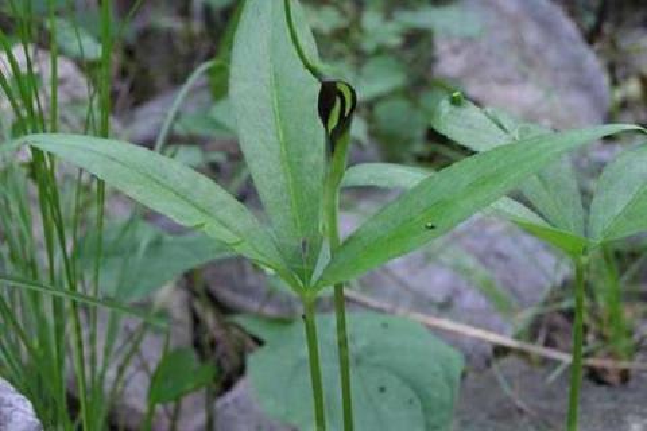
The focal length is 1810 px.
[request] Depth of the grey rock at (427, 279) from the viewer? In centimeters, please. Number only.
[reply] 99.9
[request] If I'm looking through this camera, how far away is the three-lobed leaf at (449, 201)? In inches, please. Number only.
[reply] 24.4
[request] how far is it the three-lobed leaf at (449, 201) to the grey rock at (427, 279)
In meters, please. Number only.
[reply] 0.381
